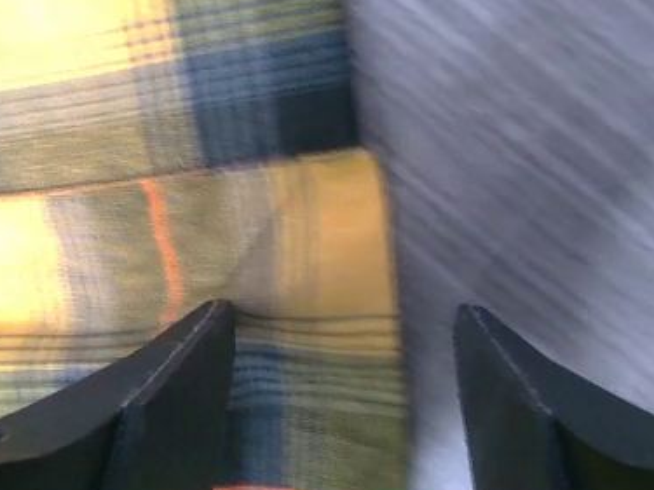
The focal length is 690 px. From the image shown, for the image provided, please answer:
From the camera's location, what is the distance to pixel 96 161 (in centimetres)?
15.1

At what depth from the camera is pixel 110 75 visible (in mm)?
146

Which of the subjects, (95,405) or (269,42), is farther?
(269,42)

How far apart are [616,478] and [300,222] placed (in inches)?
3.82

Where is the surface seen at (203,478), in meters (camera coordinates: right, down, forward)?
(-0.022, 0.043, 0.126)

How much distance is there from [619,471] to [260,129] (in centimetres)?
10.3

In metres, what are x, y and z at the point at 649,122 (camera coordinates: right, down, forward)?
(0.064, -0.024, 0.133)

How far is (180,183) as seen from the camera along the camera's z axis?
15.0 centimetres

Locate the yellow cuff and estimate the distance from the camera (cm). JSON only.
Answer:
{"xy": [142, 46], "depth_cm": 14.3}

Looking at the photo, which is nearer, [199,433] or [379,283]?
[199,433]

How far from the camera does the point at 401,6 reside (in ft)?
0.442

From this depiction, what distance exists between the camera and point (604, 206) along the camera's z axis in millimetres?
139

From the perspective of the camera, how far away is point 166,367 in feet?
0.346

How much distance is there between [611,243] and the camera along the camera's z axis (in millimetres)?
141

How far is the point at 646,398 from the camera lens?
0.149 metres

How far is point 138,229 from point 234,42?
0.046 metres

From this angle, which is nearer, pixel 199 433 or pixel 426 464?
pixel 199 433

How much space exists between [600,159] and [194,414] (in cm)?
9.3
